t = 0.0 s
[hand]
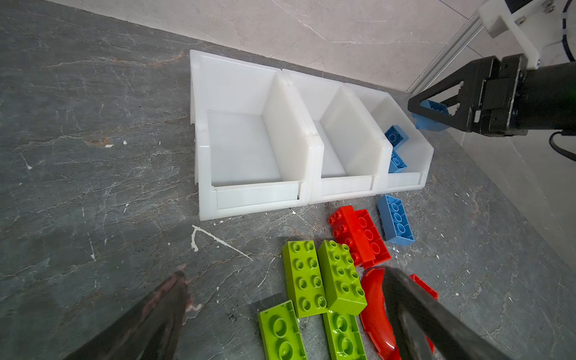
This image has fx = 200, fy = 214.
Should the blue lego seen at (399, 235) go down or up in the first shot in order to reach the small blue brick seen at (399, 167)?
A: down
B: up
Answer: B
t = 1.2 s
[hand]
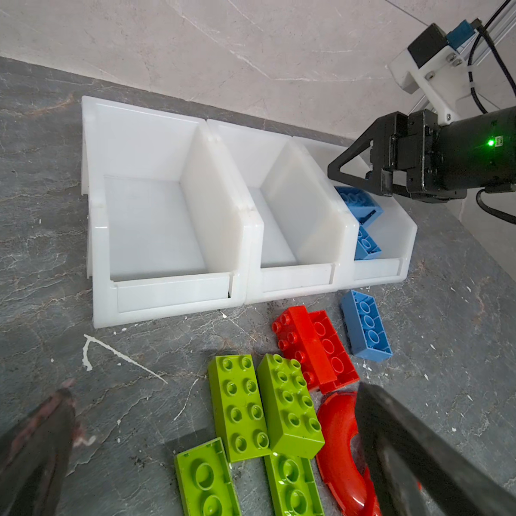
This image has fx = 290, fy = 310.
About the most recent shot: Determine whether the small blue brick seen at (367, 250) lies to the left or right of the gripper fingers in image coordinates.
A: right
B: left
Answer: A
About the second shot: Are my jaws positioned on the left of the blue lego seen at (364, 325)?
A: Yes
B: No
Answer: A
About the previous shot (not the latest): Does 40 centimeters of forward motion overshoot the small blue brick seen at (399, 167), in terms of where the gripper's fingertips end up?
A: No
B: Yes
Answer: B
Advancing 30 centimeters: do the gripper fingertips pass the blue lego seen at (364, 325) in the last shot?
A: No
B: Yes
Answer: B
